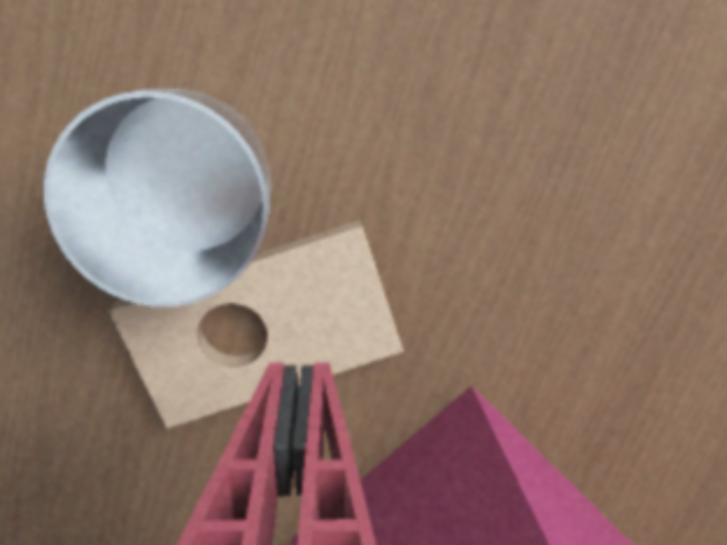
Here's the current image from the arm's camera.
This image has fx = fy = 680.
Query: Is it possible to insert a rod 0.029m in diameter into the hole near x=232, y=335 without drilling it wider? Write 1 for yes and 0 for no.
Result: 0
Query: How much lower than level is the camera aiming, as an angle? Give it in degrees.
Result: 71
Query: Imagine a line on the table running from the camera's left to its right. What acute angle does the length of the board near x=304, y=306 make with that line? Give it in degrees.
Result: 18
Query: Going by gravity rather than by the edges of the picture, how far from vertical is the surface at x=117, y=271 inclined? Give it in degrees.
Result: 1
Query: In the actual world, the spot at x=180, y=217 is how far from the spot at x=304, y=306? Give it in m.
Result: 0.042
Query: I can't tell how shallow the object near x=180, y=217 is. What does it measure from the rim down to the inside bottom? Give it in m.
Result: 0.036
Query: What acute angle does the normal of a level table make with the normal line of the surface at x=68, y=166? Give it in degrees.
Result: 89
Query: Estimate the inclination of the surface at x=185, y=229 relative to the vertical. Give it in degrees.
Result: 90
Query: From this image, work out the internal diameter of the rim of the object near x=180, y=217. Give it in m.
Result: 0.045
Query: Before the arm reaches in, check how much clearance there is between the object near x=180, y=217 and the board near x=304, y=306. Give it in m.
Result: 0.006
